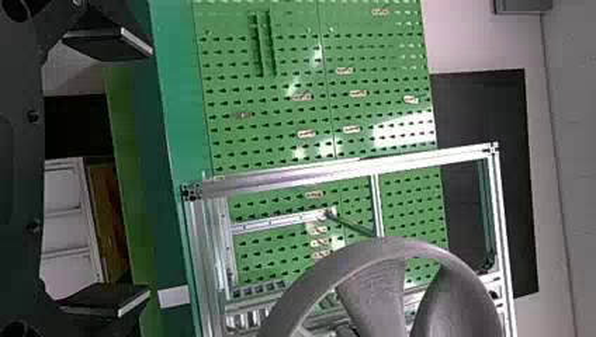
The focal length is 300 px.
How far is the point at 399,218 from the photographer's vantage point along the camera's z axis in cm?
133.6

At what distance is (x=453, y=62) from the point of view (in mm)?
1521

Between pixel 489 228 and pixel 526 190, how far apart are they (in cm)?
147.1

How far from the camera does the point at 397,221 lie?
4.375 ft

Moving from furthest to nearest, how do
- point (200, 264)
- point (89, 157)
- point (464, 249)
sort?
point (464, 249) → point (89, 157) → point (200, 264)

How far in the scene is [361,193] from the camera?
1.297 m

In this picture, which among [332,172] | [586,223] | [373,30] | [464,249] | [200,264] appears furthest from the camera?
[586,223]

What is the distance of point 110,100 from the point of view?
40.5 cm

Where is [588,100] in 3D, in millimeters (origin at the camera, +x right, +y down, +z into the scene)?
(1483, -359, 1534)

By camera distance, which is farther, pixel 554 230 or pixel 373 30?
pixel 554 230

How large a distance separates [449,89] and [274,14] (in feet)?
2.933

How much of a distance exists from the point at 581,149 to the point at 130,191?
82.42 inches

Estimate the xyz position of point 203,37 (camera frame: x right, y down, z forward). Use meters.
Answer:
(-0.358, -0.509, 1.149)

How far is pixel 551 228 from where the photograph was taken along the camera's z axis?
1.685 m

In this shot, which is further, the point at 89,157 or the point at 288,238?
the point at 288,238

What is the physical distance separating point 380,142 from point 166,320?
116.0 centimetres

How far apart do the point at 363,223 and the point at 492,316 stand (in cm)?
98.4

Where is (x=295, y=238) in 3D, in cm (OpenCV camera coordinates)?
(-0.5, 27.3, 122.9)

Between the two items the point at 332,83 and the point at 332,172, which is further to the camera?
the point at 332,83

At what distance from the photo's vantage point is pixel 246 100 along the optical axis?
3.893ft

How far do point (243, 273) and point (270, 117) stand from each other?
621 mm

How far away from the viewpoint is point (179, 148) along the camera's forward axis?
1.181ft

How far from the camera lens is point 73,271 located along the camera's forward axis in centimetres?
73.7
